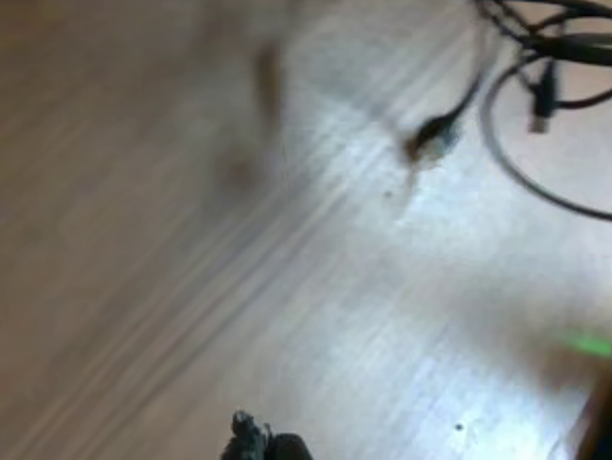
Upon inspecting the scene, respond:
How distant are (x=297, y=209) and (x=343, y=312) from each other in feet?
0.192

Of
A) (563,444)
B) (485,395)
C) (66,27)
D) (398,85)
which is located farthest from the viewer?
(563,444)

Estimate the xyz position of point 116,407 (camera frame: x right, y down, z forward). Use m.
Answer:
(-0.072, 0.067, 0.251)

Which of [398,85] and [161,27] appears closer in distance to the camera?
[161,27]

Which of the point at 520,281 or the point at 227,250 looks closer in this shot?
the point at 227,250

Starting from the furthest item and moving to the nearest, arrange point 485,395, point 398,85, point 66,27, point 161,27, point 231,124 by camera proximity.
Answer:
point 485,395 > point 398,85 > point 231,124 > point 161,27 > point 66,27

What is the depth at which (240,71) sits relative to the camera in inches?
10.70

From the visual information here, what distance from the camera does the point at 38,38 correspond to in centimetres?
21.9

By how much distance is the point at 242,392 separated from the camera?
289 mm

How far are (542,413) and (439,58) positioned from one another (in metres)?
0.251

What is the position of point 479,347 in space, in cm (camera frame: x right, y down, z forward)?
(10.1, 6.9, 39.8)

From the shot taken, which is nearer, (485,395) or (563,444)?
(485,395)

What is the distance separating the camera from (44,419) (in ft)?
0.765

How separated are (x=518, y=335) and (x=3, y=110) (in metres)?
0.330

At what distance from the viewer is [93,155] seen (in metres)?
0.236

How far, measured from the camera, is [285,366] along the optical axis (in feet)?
0.993

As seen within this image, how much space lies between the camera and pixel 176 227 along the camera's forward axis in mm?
260

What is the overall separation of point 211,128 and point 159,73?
30mm

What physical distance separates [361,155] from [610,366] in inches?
12.21

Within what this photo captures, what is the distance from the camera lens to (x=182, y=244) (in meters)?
0.262

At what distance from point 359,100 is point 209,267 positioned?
109mm

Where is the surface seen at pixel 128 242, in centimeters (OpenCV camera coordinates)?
(-6.6, 0.5, 24.7)

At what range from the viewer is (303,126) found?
0.296m
